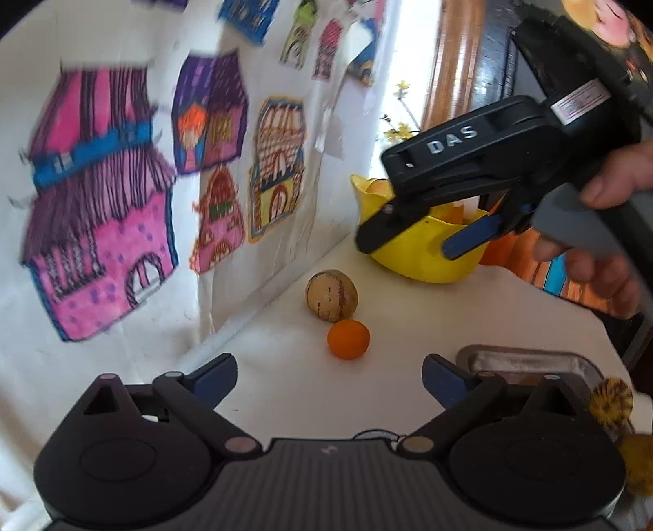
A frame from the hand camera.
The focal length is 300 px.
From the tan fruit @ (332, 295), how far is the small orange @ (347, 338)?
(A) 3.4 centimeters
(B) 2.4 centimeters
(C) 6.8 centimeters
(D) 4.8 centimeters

(D) 4.8 centimeters

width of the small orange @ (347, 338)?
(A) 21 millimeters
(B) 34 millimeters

(B) 34 millimeters

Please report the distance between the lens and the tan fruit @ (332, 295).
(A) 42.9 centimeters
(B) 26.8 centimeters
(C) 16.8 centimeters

(B) 26.8 centimeters

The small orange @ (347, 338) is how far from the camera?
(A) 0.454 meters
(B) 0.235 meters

(B) 0.235 meters

